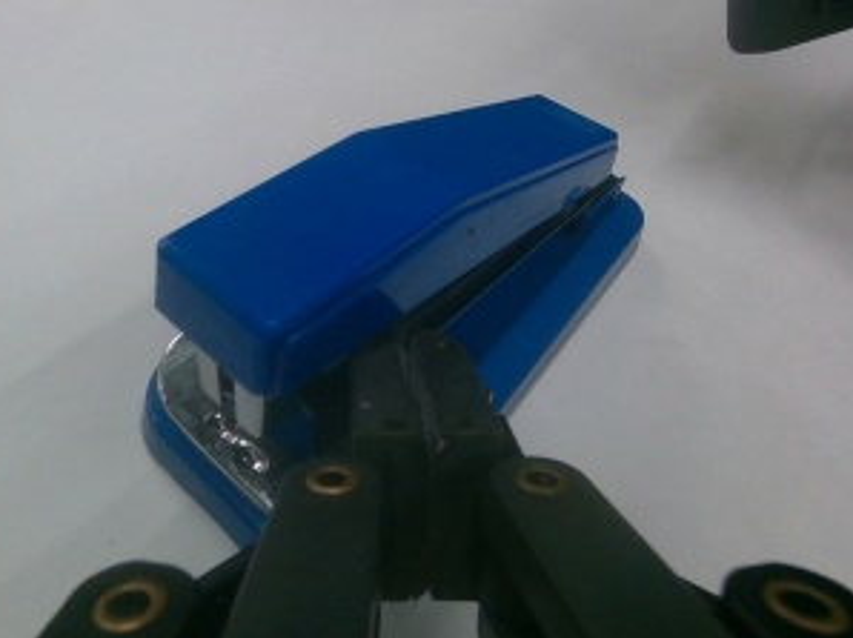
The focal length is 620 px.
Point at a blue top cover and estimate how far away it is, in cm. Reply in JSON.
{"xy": [304, 264], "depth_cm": 7.9}
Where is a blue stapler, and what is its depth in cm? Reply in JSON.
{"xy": [453, 224], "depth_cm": 8.4}
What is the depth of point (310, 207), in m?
0.086
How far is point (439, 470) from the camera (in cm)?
7.2
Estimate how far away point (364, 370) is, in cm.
8.2
